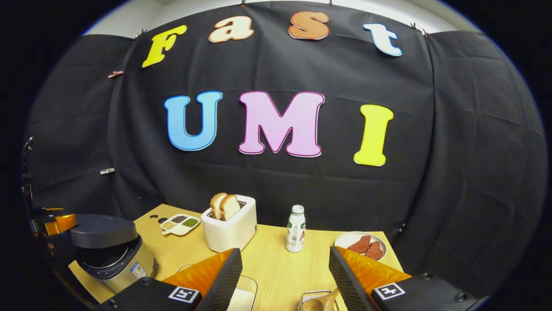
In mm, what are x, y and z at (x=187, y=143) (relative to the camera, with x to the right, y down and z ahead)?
(-430, -75, 797)

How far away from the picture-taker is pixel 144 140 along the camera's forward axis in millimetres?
790

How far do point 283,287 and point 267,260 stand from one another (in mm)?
139

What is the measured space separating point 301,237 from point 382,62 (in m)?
0.928

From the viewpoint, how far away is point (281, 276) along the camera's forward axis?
415 millimetres

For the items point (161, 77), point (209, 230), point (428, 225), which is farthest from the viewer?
point (161, 77)

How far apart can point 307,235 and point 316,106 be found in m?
0.599

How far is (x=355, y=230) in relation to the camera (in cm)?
78.5

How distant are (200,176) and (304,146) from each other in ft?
1.695

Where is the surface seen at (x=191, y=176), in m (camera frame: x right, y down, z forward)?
(-0.429, 0.112, 0.828)

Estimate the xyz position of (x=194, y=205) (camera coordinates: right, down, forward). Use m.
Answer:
(-0.443, 0.290, 0.855)

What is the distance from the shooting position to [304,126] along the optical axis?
729mm

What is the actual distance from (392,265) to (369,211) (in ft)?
1.282

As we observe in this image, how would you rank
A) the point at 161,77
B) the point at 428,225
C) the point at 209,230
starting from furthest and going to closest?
the point at 161,77, the point at 428,225, the point at 209,230

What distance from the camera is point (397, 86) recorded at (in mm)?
640

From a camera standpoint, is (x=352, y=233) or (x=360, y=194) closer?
(x=352, y=233)

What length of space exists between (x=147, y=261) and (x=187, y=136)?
0.646 meters

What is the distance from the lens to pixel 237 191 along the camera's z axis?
2.683ft

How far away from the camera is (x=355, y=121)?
0.700m

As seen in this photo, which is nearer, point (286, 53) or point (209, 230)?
point (209, 230)

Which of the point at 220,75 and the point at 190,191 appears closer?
the point at 220,75

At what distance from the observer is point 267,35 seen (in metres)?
0.670

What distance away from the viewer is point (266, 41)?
26.60 inches
